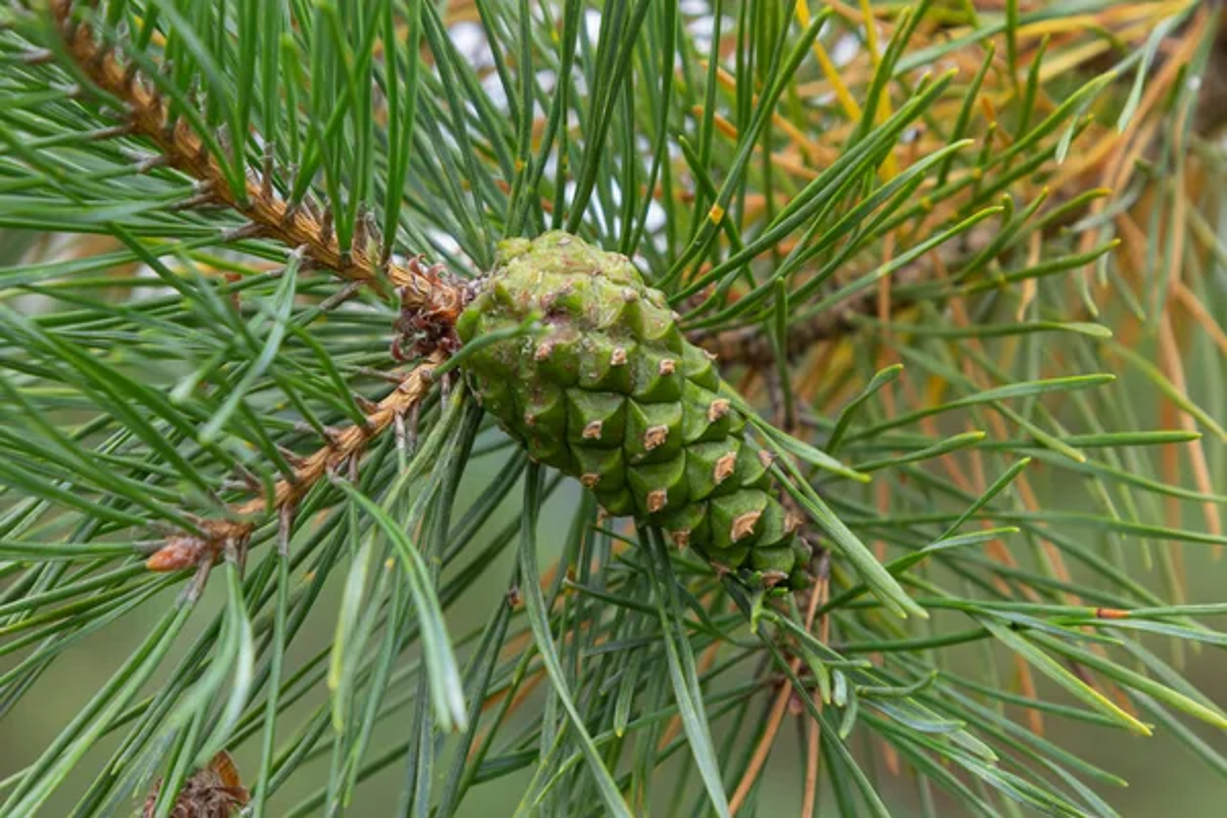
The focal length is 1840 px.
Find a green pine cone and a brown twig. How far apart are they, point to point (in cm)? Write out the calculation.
Green pine cone: pixel (624, 403), depth ≈ 19.0 cm
Brown twig: pixel (293, 485), depth ≈ 18.7 cm
Difference across the image ≈ 3.5 cm
Depth difference = 19.0 - 18.7 = 0.3 cm
Straight-line distance = √(difference across the image² + depth difference²) = √(3.5² + 0.3²) = 3.5 cm
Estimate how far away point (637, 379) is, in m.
0.190
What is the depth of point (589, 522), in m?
0.222
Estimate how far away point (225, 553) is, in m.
0.181
